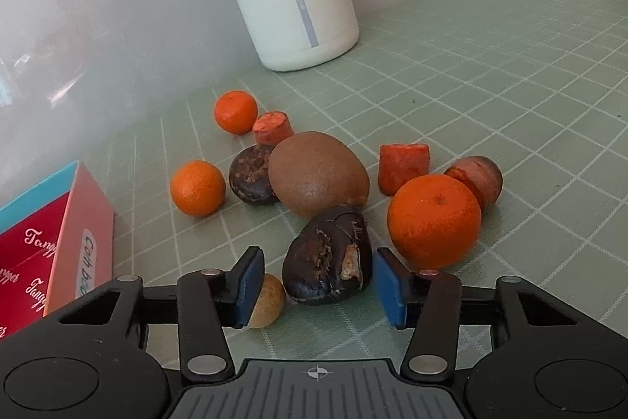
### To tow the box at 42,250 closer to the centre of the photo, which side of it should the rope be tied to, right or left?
right

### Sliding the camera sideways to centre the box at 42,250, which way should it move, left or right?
left

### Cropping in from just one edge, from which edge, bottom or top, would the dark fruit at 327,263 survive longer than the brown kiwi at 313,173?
top

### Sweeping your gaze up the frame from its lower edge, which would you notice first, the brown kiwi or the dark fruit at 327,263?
the dark fruit

